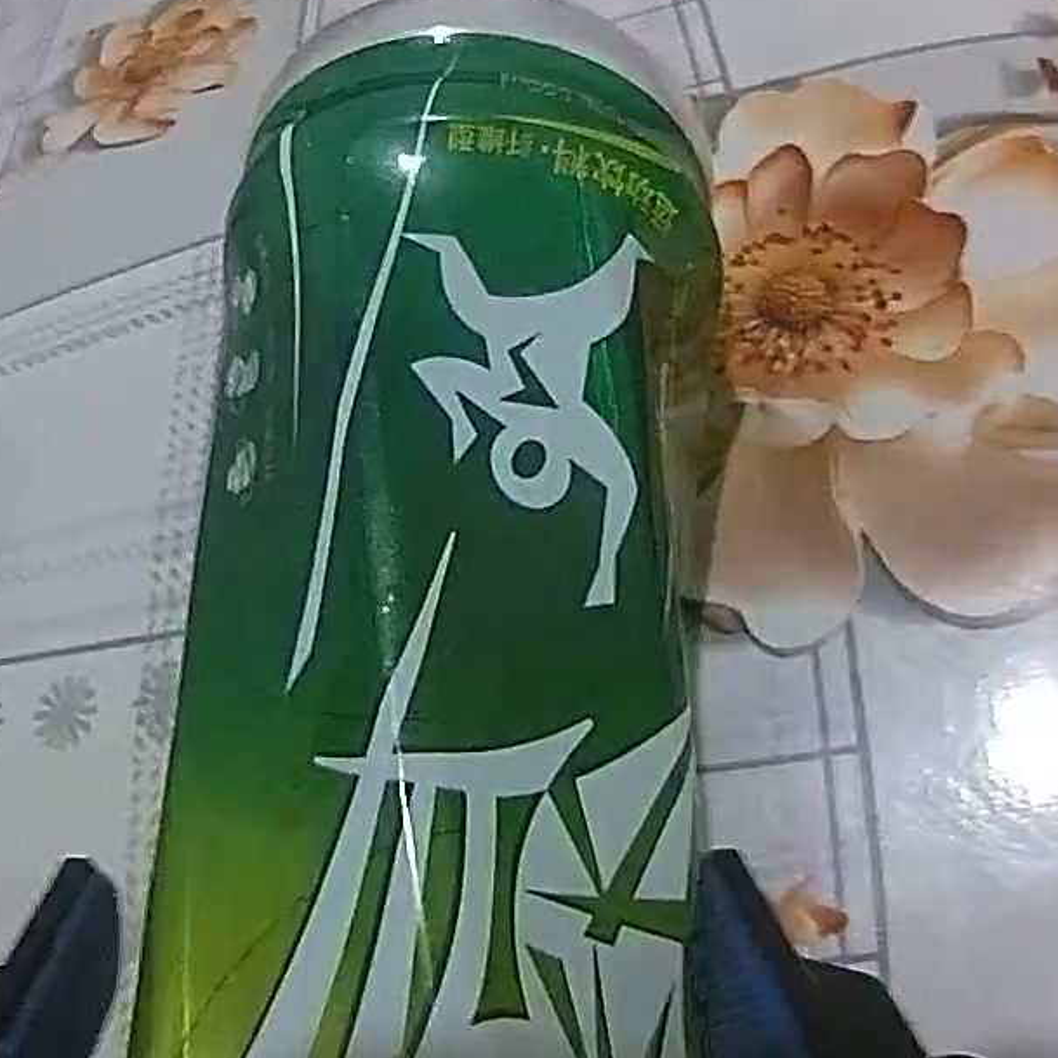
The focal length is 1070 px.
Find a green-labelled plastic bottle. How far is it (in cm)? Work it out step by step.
Location: (447, 605)
Edges: (157, 850), (700, 876)
Size in the image = sqrt((700 - 157)^2 + (876 - 850)^2) = 544 px
True size ≈ 5.4 cm
Depth = focal length * true size / size in the image = 1070 * 5.4 / 544 = 10.6 cm
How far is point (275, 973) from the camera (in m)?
0.093
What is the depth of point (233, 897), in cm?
9.7
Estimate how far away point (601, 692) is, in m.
0.103
